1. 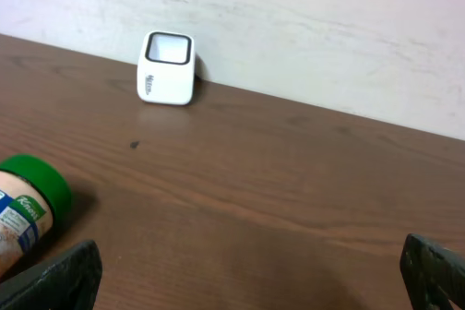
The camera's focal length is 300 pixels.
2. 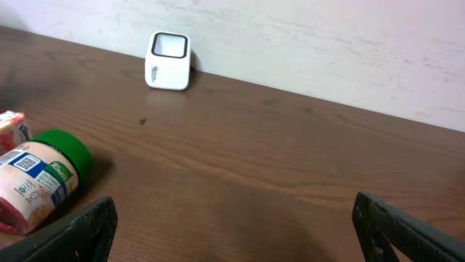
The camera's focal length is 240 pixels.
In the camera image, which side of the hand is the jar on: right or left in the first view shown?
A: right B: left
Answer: B
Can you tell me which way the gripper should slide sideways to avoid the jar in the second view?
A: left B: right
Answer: B
